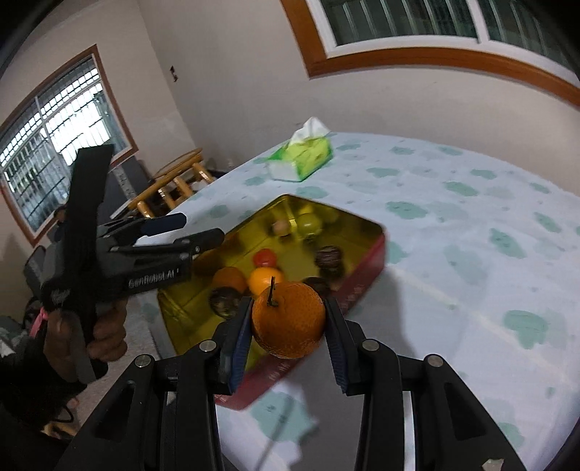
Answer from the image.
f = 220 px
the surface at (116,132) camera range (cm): 180.9
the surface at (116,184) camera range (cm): 185.8
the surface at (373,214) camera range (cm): 30.9
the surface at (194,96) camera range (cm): 168.5
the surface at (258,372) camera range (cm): 15.0
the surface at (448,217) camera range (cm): 25.6
